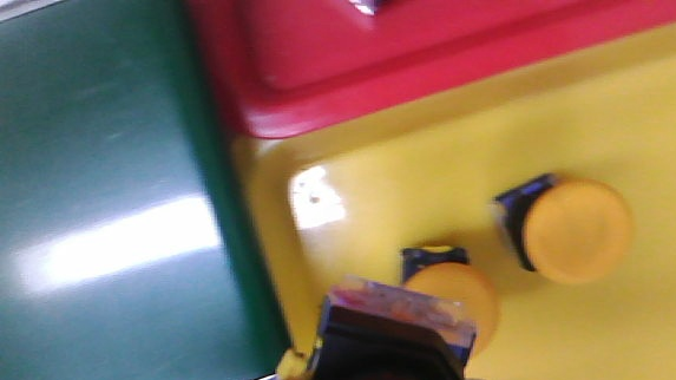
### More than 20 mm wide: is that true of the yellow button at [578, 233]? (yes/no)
Yes.

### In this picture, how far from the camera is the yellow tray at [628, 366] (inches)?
11 in.

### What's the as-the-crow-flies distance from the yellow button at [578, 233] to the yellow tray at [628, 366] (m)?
0.12 m.

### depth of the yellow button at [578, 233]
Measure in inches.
8 in.

